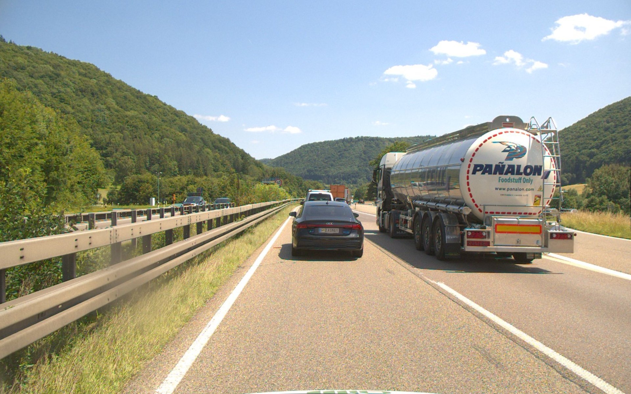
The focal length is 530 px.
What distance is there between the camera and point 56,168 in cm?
5118

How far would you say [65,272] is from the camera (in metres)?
6.52

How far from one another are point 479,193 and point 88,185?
5893 cm

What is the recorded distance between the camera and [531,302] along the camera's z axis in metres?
7.95

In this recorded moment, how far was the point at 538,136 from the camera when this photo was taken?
11.7 meters

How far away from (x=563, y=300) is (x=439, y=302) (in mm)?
1985

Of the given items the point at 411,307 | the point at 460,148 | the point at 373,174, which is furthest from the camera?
the point at 373,174

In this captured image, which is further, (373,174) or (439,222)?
(373,174)

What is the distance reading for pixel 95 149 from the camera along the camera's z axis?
2451 inches

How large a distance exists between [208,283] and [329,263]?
4.18m

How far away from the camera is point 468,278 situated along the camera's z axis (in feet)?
33.7

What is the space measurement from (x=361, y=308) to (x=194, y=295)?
2.36 m

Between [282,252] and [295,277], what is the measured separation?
14.4ft

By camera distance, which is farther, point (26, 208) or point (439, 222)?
point (439, 222)

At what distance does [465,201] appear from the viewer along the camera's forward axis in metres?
12.7

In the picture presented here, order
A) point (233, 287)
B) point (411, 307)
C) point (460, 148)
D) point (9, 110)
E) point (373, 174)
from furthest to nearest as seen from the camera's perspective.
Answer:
point (9, 110), point (373, 174), point (460, 148), point (233, 287), point (411, 307)

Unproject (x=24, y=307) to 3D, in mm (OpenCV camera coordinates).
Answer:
(-2092, 770, 3754)

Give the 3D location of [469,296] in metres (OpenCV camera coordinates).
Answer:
(2.36, 1.55, 8.41)

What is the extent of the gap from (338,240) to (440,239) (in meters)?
2.87

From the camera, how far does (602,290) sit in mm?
9073

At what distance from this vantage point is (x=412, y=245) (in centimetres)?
1712

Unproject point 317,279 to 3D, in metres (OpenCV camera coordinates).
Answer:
(-0.06, 1.52, 9.82)

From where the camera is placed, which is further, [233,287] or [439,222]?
[439,222]
